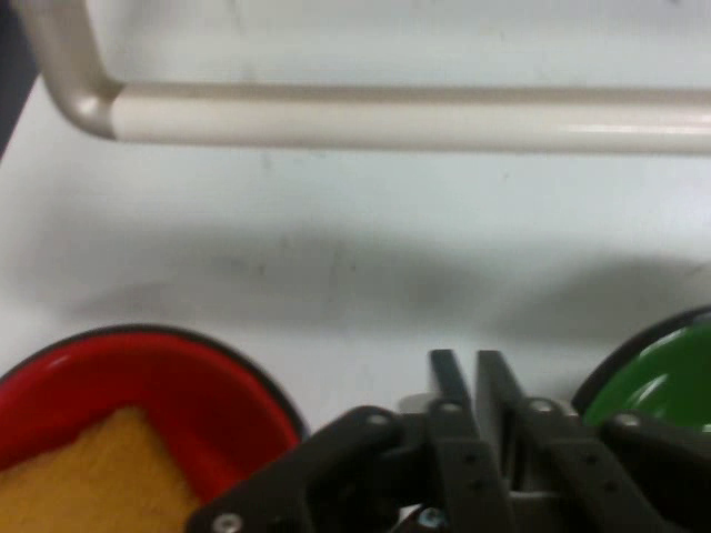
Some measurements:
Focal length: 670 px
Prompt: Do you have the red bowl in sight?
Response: yes

